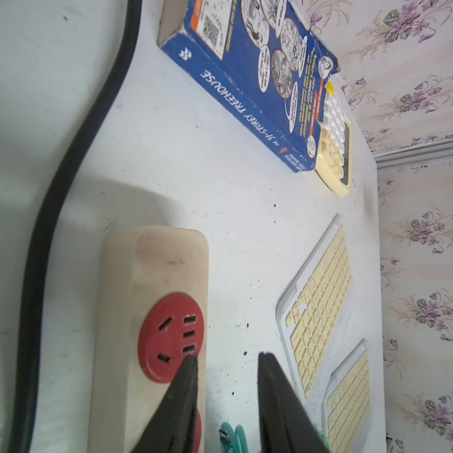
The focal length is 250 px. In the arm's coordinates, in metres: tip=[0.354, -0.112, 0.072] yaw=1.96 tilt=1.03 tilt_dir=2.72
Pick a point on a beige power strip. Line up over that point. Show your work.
Beige power strip: at (154, 258)
Spot straight below the gripper: (175, 348)
Offset right in the picture ≈ -0.013 m
Offset up in the picture ≈ 0.038 m
Picture right, in the arm's axes = (cos(yaw), sin(yaw)) = (cos(1.96), sin(1.96)) = (-0.379, 0.925)
Picture up, in the arm's axes = (-sin(yaw), cos(yaw)) = (-0.925, -0.379)
Move = offset right * picture right + offset up * picture up = -0.013 * (-0.379, 0.925) + 0.038 * (-0.925, -0.379) = (-0.030, -0.026) m
Goal = tip + move = (0.354, -0.112) + (-0.030, -0.026) = (0.324, -0.138) m
Length of the move = sqrt((-0.030)^2 + (-0.026)^2) = 0.040 m
Lined up before the move (within 0.02 m)? 0.040 >= 0.02, so no
